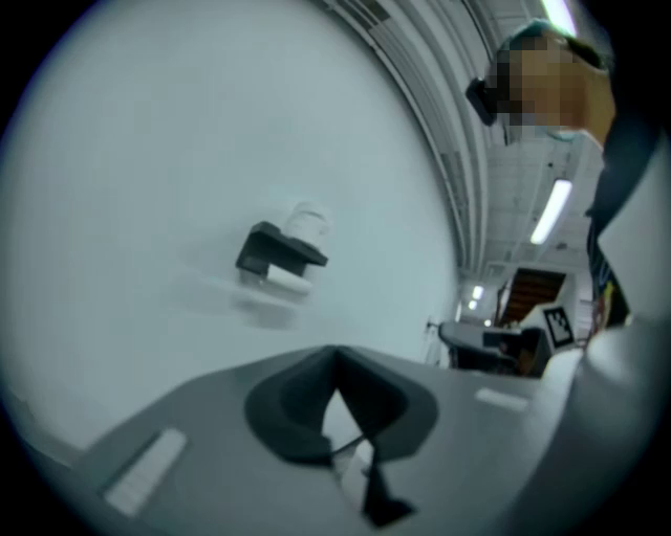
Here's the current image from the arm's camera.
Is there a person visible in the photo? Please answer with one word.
Yes
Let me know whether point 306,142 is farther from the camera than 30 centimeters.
Yes
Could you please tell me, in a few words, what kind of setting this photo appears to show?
An indoor workspace
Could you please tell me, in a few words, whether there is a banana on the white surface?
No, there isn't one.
